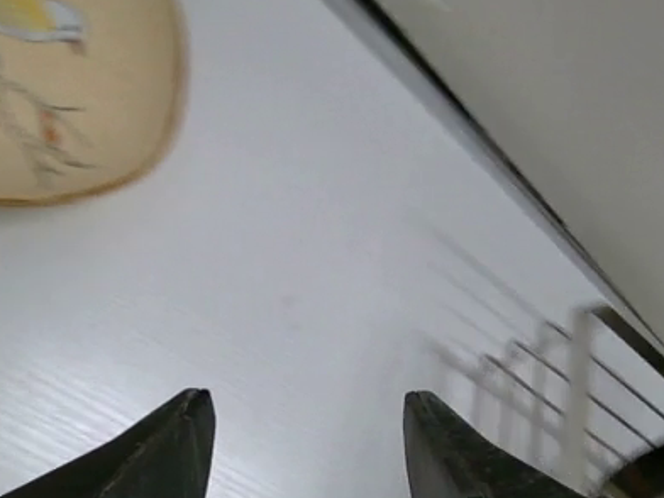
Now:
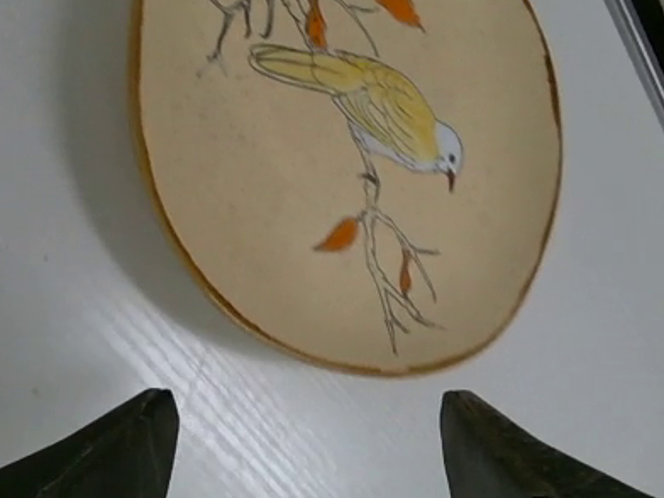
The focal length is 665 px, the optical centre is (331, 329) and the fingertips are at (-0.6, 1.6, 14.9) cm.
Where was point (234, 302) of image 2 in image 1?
out of view
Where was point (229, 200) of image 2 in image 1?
out of view
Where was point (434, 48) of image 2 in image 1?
out of view
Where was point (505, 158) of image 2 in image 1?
[126, 20]
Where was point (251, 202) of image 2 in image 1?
out of view
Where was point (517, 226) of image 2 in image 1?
[153, 73]
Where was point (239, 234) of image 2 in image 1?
out of view
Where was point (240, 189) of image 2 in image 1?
out of view
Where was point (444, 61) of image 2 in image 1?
out of view
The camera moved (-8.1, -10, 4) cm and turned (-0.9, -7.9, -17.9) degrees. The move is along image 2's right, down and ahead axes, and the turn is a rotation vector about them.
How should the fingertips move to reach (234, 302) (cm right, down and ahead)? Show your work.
Match in image 1: out of view, so can't triangulate
Estimated depth ~ 20.6 cm
Right of the camera = (x - centre x) * depth / focal length = (234 - 331) * 20.6 / 665 = -3.0 cm
Down from the camera = (y - centre y) * depth / focal length = (302 - 329) * 20.6 / 665 = -0.8 cm
From the fingertips = (right, down, depth) - fingertips = (-3.0, -0.8, 20.6) - (-0.6, 1.6, 14.9) = (-2.4, -2.4, 5.7) cm
Between the fingers? no
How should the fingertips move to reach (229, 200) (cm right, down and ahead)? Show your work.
Match in image 1: out of view, so can't triangulate
Estimated depth ~ 21.8 cm
Right of the camera = (x - centre x) * depth / focal length = (229 - 331) * 21.8 / 665 = -3.3 cm
Down from the camera = (y - centre y) * depth / focal length = (200 - 329) * 21.8 / 665 = -4.2 cm
From the fingertips = (right, down, depth) - fingertips = (-3.3, -4.2, 21.8) - (-0.6, 1.6, 14.9) = (-2.7, -5.8, 6.9) cm
Between the fingers? no
